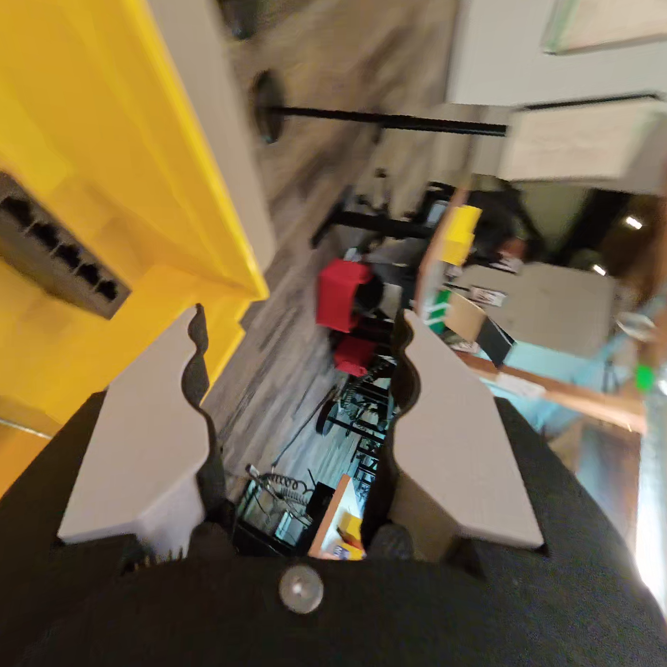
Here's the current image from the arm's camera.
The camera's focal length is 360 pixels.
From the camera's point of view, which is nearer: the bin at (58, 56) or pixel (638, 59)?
the bin at (58, 56)

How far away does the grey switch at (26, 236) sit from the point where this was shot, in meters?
0.151 meters

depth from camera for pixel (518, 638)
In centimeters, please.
4.7 centimeters

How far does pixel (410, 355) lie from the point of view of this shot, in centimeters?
10.6 centimeters

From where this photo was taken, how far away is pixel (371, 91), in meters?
2.315 meters

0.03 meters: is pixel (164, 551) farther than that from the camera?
yes

